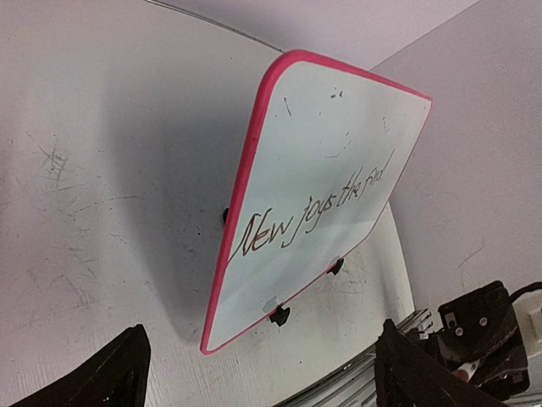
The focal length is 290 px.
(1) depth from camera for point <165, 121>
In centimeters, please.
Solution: The depth is 38.2 cm.
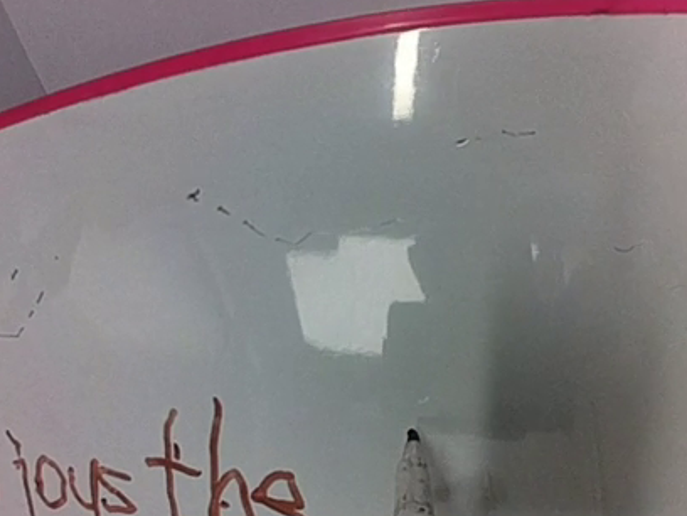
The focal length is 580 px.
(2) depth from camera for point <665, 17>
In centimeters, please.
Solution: The depth is 12.2 cm.
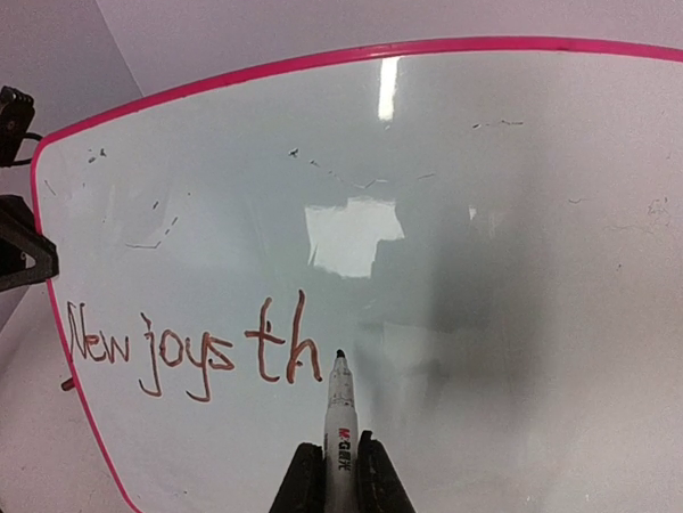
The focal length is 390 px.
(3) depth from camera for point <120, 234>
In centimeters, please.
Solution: The depth is 18.7 cm.
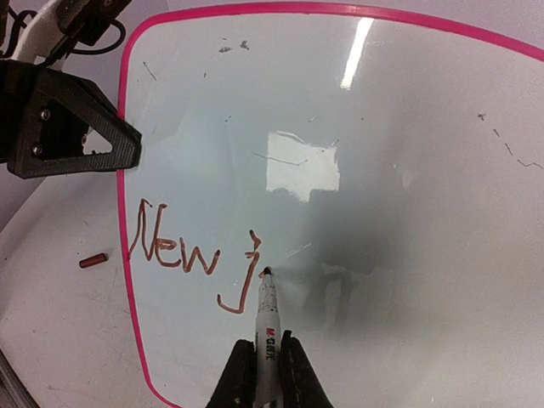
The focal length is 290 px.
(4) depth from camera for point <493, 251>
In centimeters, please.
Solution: The depth is 11.1 cm.
